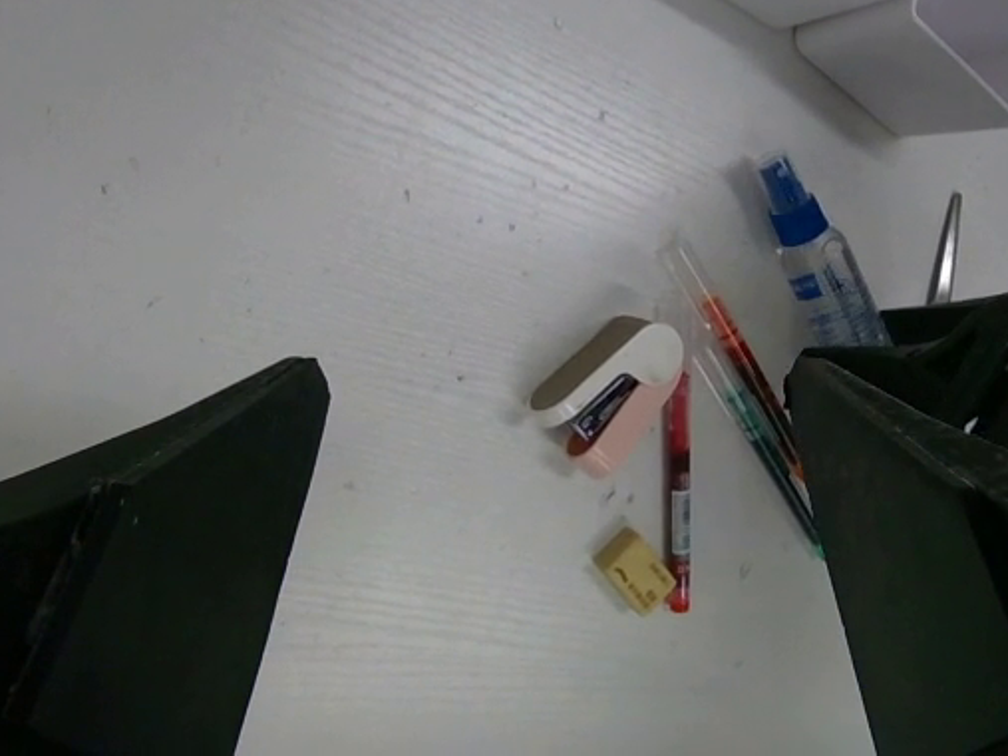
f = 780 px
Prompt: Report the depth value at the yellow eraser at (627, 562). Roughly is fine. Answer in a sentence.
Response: Looking through the camera, the yellow eraser at (627, 562) is about 13in away.

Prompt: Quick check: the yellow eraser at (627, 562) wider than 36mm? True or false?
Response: false

